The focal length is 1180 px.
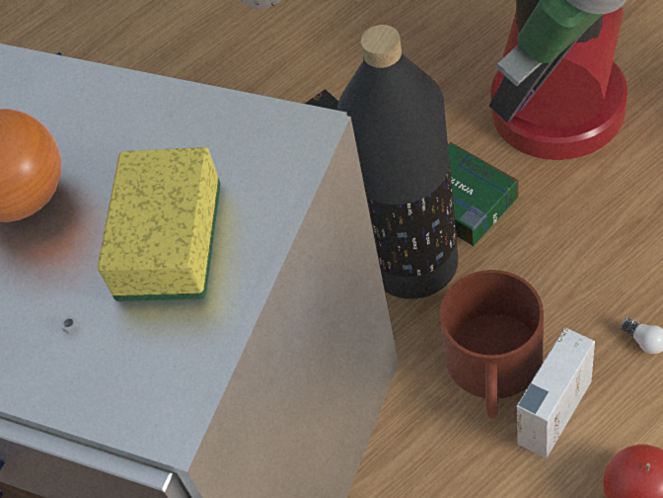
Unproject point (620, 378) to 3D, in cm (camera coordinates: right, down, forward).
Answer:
(25.8, 11.6, 106.1)

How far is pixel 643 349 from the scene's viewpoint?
1.061 meters

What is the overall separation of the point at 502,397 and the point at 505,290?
9.7cm

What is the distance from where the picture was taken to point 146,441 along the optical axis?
693mm

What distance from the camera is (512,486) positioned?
1019mm

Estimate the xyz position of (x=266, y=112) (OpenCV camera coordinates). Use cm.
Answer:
(-4.5, -9.5, 82.3)

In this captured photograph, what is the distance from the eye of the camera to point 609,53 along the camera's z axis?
1.134m

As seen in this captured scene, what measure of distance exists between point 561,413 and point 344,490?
0.197 meters

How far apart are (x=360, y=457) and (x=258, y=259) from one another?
0.350 meters

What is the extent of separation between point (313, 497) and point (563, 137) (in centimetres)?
46.2

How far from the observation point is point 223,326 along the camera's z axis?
2.393 feet

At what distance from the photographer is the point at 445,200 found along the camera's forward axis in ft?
3.414

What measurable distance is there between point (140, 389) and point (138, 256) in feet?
0.266

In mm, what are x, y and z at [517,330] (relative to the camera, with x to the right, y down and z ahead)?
(172, 76, 1098)

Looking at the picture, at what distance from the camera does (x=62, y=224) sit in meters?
0.792

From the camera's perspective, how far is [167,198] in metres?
0.742

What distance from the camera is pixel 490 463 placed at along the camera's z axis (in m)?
1.033
